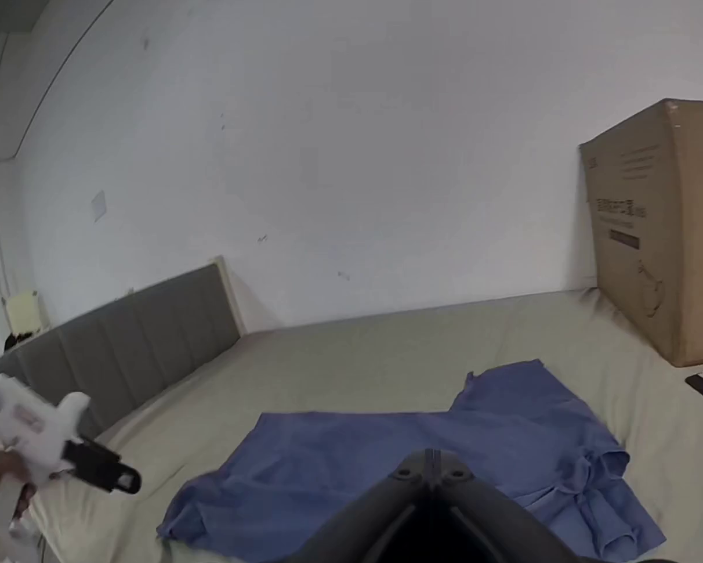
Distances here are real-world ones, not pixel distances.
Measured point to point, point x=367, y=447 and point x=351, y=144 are 102 cm apart.
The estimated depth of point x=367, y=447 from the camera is 47 cm.
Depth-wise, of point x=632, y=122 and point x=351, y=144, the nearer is point x=632, y=122.
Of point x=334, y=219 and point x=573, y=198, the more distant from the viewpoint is point x=334, y=219.
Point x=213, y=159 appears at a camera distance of 140 cm.
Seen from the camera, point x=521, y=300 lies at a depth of 97 cm.
